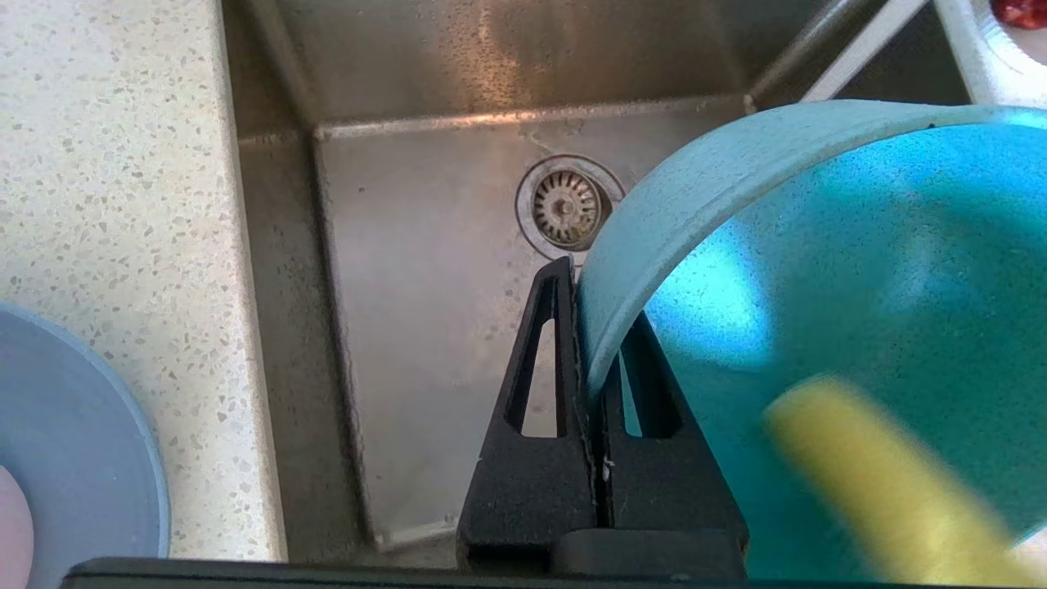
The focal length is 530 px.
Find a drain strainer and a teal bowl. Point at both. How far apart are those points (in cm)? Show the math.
Drain strainer: at (568, 195), depth ~ 50.6 cm
Teal bowl: at (827, 250), depth ~ 14.2 cm
Offset across the image ~ 9.6 cm
Depth offset = 50.6 - 14.2 = 36.4 cm
Distance = sqrt(offset across the image**2 + depth offset**2) = sqrt(9.6**2 + 36.4**2) = 37.6 cm
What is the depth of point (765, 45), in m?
0.470
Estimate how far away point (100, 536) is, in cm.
19.9
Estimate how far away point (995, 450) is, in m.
0.139
